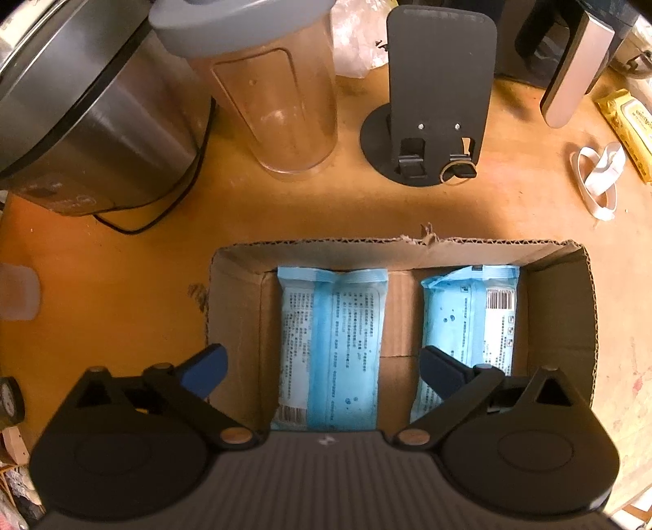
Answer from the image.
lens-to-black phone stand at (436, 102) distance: 15.1 centimeters
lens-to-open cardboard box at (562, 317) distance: 16.0 centimeters
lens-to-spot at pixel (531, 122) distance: 23.1 centimeters
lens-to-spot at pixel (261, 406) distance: 21.0 centimeters
